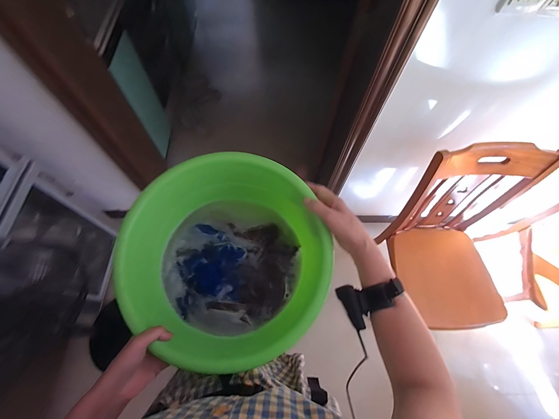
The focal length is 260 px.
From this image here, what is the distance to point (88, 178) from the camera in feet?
3.736

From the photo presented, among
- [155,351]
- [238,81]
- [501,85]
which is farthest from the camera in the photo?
[238,81]

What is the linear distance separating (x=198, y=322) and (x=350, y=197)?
37.27 inches

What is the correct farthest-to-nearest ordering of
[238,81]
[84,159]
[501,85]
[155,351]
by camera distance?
[238,81] → [84,159] → [501,85] → [155,351]

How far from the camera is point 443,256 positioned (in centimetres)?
106.9

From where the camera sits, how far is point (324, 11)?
231.5cm

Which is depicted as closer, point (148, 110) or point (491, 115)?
point (491, 115)

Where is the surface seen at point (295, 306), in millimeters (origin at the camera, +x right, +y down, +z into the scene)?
(30, 176, 475)

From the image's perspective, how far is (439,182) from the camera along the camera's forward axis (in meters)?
0.886

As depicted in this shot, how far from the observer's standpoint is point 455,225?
112.0cm

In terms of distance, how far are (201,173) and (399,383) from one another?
47.4 centimetres

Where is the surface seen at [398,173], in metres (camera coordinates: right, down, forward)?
(0.502, -0.153, 1.102)

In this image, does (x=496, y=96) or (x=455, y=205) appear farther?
(x=455, y=205)

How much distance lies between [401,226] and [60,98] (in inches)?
51.94

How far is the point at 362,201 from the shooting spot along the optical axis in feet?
4.305

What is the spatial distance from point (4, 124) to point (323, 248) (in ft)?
3.251

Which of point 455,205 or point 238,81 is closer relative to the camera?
point 455,205

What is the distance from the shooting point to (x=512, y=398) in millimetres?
1388

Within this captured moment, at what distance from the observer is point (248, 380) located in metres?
0.434

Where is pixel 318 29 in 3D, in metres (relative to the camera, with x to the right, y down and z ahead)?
(0.355, -1.635, 2.364)

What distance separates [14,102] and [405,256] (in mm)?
1439

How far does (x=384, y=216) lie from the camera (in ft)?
4.800

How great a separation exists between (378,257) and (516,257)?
4.243ft
